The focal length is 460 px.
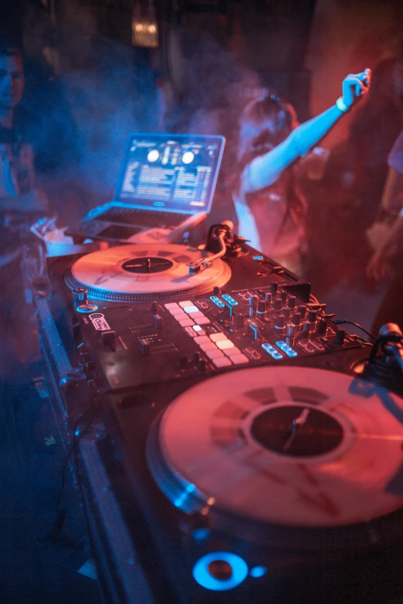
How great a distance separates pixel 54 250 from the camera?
1.85 m

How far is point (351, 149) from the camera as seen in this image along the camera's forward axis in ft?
7.08

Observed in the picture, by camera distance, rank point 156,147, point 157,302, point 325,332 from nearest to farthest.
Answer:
point 325,332
point 157,302
point 156,147

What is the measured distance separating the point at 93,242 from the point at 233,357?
108cm

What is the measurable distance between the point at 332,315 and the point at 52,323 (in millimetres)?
864

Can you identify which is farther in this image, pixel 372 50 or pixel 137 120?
pixel 137 120

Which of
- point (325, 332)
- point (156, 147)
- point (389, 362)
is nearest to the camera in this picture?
point (389, 362)

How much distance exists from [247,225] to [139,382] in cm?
181

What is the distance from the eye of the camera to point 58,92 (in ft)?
7.53

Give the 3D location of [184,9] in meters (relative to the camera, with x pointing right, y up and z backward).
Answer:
(-0.08, 1.42, -2.22)

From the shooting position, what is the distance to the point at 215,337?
992mm

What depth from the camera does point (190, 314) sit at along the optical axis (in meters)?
1.11

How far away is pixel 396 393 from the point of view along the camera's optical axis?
798 mm

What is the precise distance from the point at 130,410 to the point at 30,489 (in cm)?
104

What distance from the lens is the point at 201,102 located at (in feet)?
7.80

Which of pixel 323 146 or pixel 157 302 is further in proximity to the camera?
pixel 323 146

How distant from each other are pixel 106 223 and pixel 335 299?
1.28 m

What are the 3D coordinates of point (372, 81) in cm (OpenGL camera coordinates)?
(78, 100, -207)

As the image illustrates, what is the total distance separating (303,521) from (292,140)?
2.08 meters

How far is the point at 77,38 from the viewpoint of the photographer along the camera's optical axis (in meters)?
2.22

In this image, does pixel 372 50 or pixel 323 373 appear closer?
pixel 323 373

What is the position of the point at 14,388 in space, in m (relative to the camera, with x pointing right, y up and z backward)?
(-0.89, -0.41, -2.18)

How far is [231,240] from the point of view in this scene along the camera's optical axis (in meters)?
1.58
